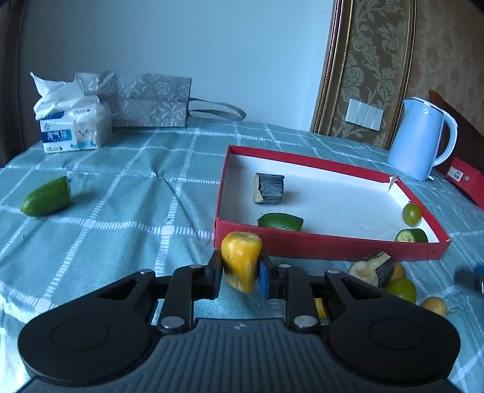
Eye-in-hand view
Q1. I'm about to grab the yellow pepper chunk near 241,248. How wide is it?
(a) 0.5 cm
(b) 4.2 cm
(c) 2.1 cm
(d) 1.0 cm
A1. (c) 2.1 cm

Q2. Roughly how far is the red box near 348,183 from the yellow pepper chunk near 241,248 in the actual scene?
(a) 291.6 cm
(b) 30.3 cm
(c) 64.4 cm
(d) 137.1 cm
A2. (b) 30.3 cm

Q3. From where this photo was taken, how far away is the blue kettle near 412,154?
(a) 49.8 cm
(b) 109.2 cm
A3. (a) 49.8 cm

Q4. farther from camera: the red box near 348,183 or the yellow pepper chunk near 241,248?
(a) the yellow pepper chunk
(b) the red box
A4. (b) the red box

